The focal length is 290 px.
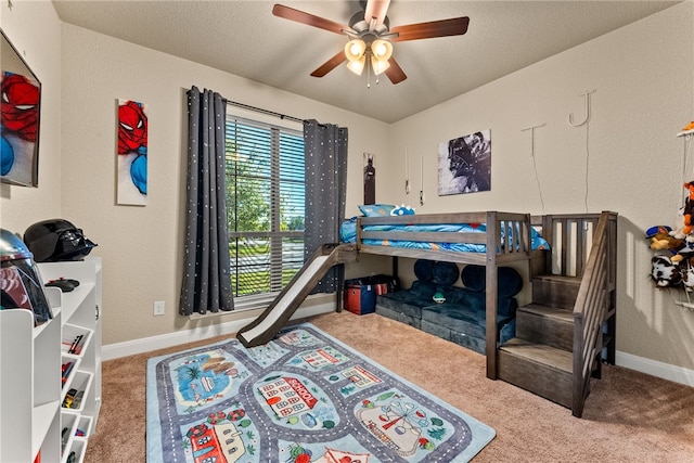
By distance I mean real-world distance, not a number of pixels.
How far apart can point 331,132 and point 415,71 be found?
1.13 m

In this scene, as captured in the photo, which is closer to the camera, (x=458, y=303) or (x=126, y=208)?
(x=126, y=208)

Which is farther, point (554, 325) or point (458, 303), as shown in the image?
point (458, 303)

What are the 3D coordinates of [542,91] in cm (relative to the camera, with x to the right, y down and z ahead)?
(174, -124, 261)

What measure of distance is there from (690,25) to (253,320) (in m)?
4.09

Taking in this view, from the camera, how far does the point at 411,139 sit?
152 inches

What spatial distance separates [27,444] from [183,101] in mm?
2656

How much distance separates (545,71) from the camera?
102 inches

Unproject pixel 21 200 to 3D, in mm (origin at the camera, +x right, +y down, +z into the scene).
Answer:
(-1707, -165, 1542)

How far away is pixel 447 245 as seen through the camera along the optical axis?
2.36 meters

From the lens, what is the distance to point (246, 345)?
8.15ft

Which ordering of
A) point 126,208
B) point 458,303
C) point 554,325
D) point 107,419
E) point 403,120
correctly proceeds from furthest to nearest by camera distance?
point 403,120 → point 458,303 → point 126,208 → point 554,325 → point 107,419

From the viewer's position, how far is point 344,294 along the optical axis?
11.9 feet

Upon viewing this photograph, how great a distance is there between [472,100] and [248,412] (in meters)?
3.41

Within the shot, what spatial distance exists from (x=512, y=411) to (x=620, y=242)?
1573 millimetres

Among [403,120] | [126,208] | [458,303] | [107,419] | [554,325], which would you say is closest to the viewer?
[107,419]

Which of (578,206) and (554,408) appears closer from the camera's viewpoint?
(554,408)

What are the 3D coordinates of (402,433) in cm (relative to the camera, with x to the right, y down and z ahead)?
(28, 102, 149)

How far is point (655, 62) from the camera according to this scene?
2051 millimetres

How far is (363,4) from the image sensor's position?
76.2 inches

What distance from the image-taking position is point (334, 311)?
11.7 ft

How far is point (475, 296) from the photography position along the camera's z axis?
2975mm

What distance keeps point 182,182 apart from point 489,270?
262 centimetres
